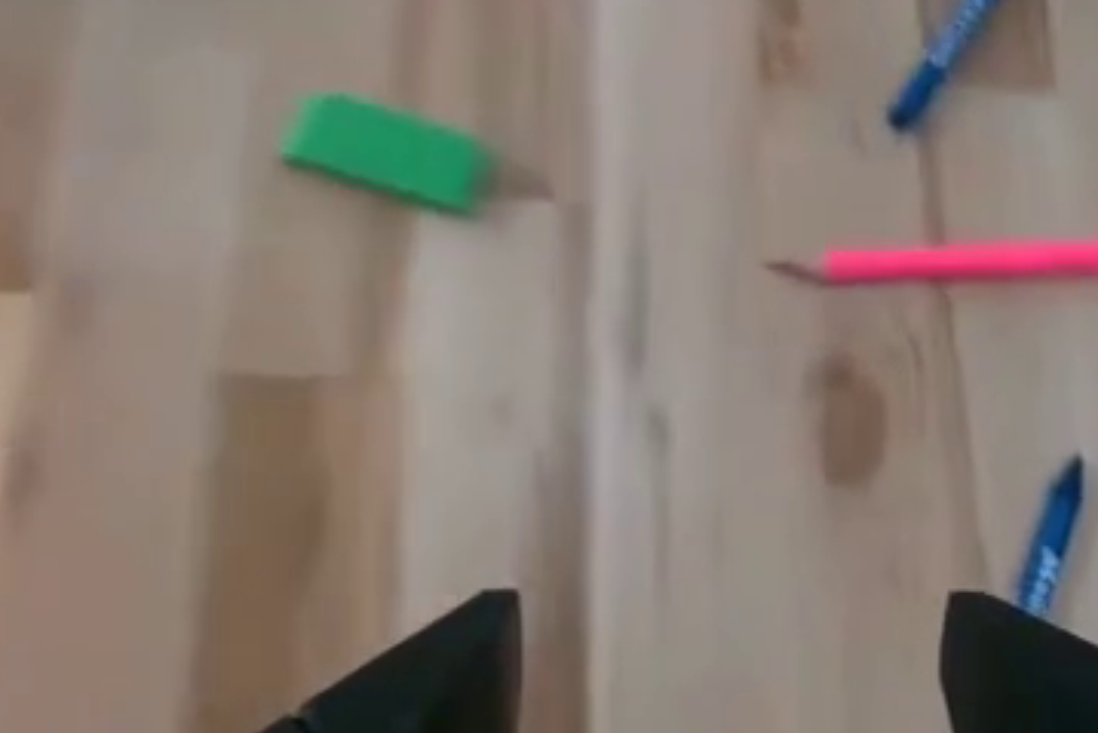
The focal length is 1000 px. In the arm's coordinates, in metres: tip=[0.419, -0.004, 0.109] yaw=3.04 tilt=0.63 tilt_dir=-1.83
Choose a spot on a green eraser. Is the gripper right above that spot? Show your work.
Green eraser: at (384, 151)
Where the gripper would land: (646, 699)
Offset right in the picture ≈ -0.067 m
Offset up in the picture ≈ 0.133 m
Picture right, in the arm's axes = (cos(yaw), sin(yaw)) = (cos(3.04), sin(3.04)) = (-0.995, 0.101)
Picture up, in the arm's axes = (-sin(yaw), cos(yaw)) = (-0.101, -0.995)
Move = offset right * picture right + offset up * picture up = -0.067 * (-0.995, 0.101) + 0.133 * (-0.101, -0.995) = (0.053, -0.139) m
Goal = tip + move = (0.419, -0.004) + (0.053, -0.139) = (0.472, -0.143) m
Length of the move = sqrt(0.053^2 + (-0.139)^2) = 0.149 m
Lined up (within 0.02 m)? 0.149 >= 0.02, so no
